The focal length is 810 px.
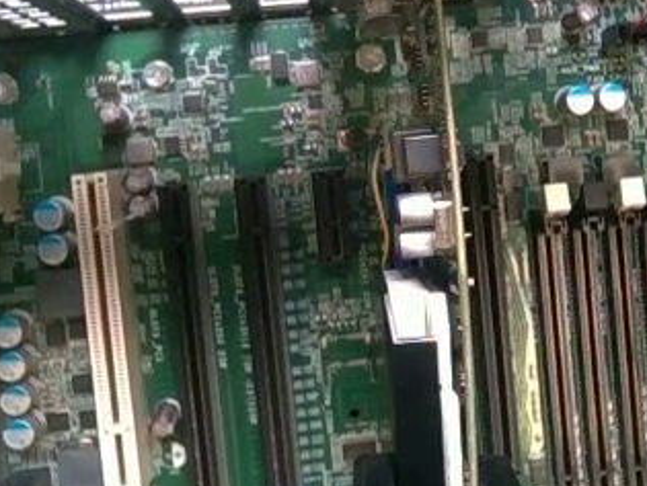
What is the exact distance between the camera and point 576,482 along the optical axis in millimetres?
232

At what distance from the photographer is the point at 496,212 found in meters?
0.221

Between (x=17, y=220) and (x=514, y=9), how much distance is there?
149 mm

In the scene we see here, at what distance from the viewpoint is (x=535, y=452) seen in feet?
0.757

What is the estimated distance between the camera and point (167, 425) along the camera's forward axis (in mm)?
228

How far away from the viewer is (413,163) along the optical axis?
14.7 cm

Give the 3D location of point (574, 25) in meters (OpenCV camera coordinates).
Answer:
(0.070, -0.060, 0.216)

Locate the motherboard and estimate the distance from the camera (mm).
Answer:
(233, 109), 223 mm

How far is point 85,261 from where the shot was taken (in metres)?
0.213

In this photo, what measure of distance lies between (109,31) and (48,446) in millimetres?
114

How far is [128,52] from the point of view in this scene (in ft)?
0.724

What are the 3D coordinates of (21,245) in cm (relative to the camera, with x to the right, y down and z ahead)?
(-8.1, 0.0, 22.5)

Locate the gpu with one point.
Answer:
(426, 353)

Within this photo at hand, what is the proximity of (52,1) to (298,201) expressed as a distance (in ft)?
0.269

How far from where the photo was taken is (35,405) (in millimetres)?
227

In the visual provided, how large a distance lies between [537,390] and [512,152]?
6.8 cm
